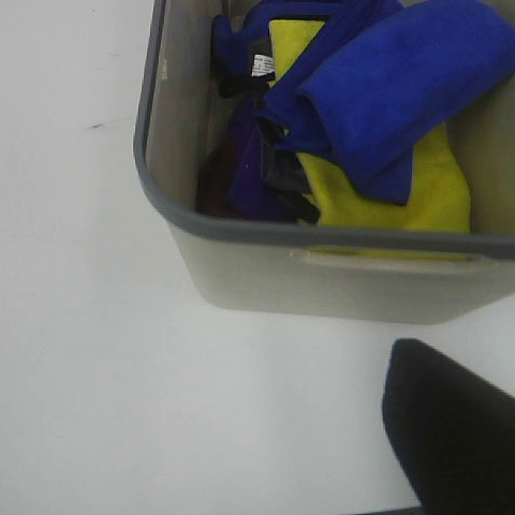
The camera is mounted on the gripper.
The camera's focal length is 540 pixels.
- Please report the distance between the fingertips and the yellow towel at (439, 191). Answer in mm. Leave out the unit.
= 333
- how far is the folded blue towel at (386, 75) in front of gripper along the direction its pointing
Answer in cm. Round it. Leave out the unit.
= 28
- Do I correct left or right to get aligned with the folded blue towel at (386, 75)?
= right
